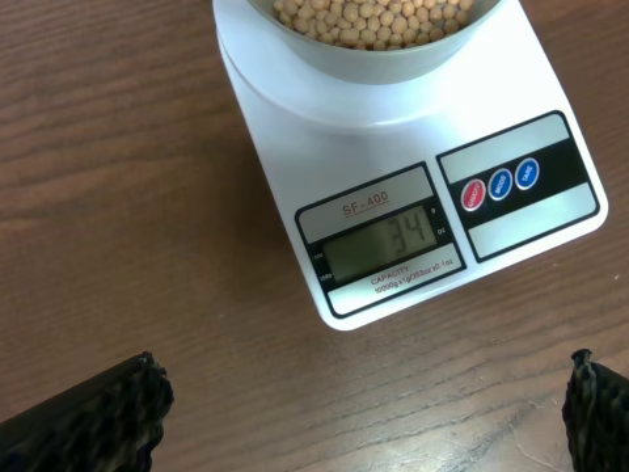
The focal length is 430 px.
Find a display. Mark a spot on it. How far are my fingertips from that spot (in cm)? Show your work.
Where the fingertips would meet: pixel (366, 387), depth ≈ 9.5 cm
Display: pixel (397, 236), depth ≈ 20.2 cm
Ahead = object depth - fingertip depth = 20.2 - 9.5 = 10.7 cm
Right of the fingertips ≈ 1.4 cm
Down from the fingertips ≈ -3.4 cm
Straight-line distance = √(ahead² + right² + down²) = √(10.7² + 1.4² + (-3.4)²) = 11.3 cm
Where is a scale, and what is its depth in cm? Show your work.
Position in the image: (433, 172)
Edge pixels: (265, 172), (546, 60)
Apparent size = √((546 - 265)² + (172 - 60)²) = 302 px
Real size ≈ 15.0 cm
Depth = focal length · real size / apparent size = 430 · 15.0 / 302 = 21.4 cm
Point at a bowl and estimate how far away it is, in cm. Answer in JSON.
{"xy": [376, 67], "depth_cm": 16.1}
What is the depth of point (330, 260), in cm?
20.0
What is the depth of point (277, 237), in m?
0.219
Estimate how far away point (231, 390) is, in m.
0.208
